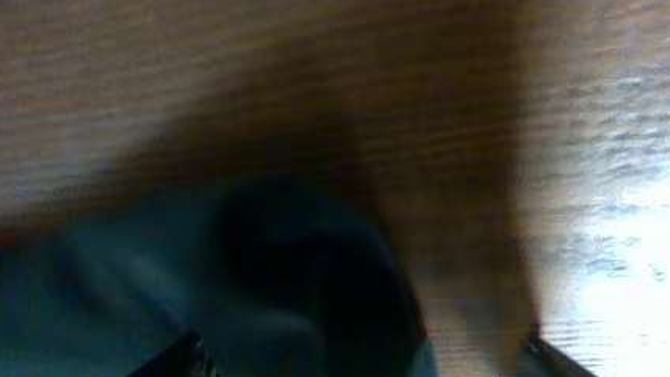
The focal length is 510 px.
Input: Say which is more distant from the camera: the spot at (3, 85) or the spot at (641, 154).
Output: The spot at (3, 85)
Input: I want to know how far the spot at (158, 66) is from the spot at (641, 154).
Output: Approx. 0.080m
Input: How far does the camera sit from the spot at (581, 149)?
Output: Approx. 0.077m
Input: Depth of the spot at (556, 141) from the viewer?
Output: Approx. 0.078m
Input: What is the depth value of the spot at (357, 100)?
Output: Approx. 0.083m
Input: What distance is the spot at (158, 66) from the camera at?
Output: Approx. 0.088m
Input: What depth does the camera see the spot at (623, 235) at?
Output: Approx. 0.081m
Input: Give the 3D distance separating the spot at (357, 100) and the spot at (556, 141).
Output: Approx. 0.032m
